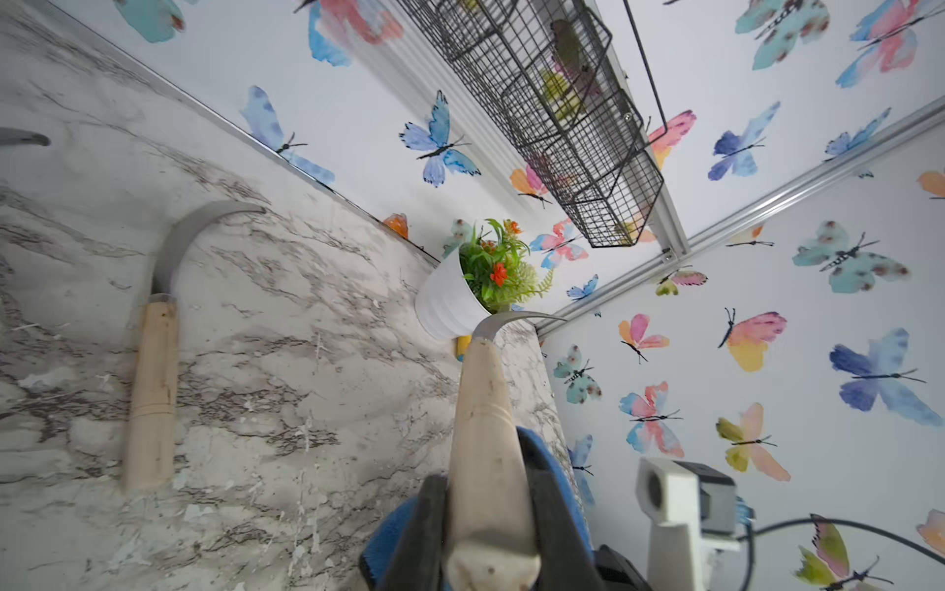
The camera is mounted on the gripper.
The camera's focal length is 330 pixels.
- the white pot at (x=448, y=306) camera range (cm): 47.7
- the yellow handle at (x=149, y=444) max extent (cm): 13.4
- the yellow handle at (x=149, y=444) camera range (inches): 8.5
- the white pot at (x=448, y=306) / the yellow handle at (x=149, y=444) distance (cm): 32.3
